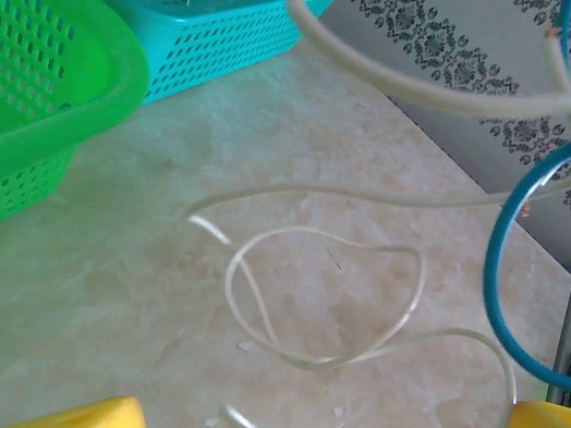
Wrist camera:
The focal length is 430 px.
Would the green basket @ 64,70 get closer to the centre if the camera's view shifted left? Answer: yes
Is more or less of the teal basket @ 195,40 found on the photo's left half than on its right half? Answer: more
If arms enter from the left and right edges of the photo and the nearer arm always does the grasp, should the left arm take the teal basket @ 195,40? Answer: yes
